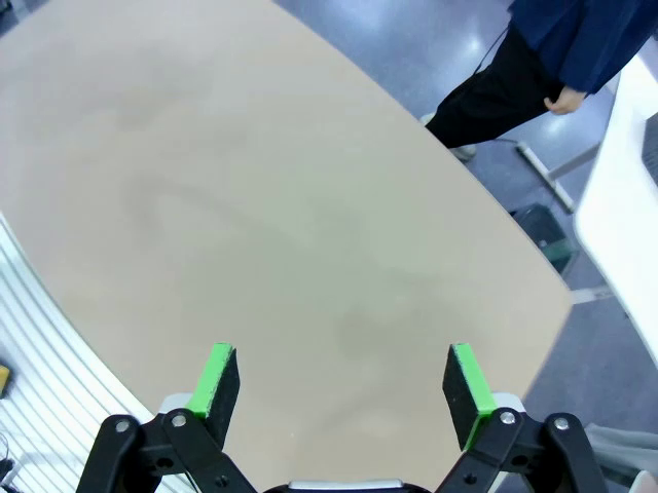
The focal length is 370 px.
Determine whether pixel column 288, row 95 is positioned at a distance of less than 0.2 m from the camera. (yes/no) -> no
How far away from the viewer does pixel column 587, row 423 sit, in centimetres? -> 159.2
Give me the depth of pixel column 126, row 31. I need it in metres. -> 0.507
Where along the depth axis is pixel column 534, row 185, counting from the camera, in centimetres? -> 181.3
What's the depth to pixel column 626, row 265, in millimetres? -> 688
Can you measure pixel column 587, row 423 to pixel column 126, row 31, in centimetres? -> 250.8
